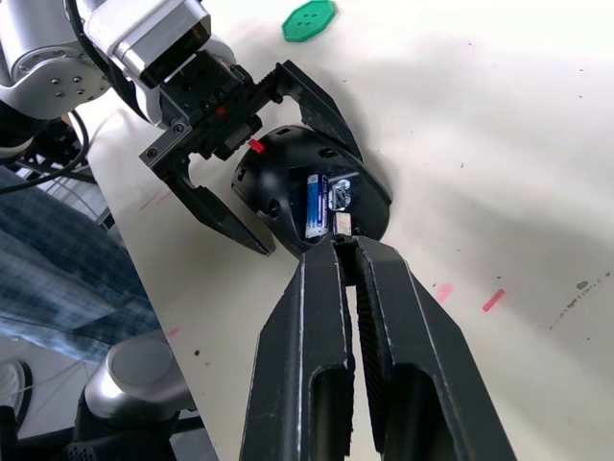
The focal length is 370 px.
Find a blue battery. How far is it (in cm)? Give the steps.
Location: (317, 228)
Edge pixels: (317, 174), (317, 236)
Size in pixels = 236 - 174 = 62 px
Actual size: about 3.3 cm
Distance = focal length * actual size / size in pixels = 370 * 3.3 / 62 = 19.7 cm
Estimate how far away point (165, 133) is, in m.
0.20
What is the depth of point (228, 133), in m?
0.23
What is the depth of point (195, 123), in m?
0.20
